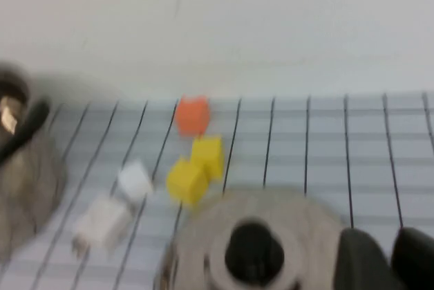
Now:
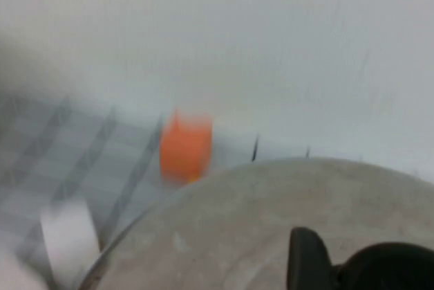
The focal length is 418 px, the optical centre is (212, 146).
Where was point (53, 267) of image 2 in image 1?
[131, 198]
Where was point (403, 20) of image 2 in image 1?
[300, 1]
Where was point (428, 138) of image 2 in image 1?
[345, 67]
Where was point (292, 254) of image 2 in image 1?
on the gripper
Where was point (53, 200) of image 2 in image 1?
[120, 163]
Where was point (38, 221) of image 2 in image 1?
[115, 177]
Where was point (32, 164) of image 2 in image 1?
[101, 145]
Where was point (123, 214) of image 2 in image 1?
[162, 162]
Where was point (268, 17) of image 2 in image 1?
[218, 19]
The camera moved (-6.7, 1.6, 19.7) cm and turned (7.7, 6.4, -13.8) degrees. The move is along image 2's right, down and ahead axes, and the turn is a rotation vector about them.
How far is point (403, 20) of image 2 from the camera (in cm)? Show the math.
Same point in image 1: (300, 1)
Lens distortion: small
Without the rotation = (300, 1) rotated by (-7.7, -6.4, 13.8) degrees = (274, 81)
Parallax in x = 274 - 403 = -129 px
Pixels from centre = 274 - 212 = 62 px
Depth = (focal length × move right - pixels from centre × move ahead) / parallax = (418 × (-6.7) - 62 × 19.7) / (-129) = (-2800.6 - 1221.4) / (-129) = -4022 / (-129) = 31.2 cm
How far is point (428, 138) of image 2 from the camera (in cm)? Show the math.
Same point in image 1: (345, 67)
Lens distortion: small
Without the rotation = (345, 67) rotated by (-7.7, -6.4, 13.8) degrees = (302, 152)
Parallax in x = 302 - 428 = -126 px
Pixels from centre = 302 - 212 = 90 px
Depth = (focal length × move right - pixels from centre × move ahead) / parallax = (418 × (-6.7) - 90 × 19.7) / (-126) = (-2800.6 - 1773) / (-126) = -4573.6 / (-126) = 36.3 cm
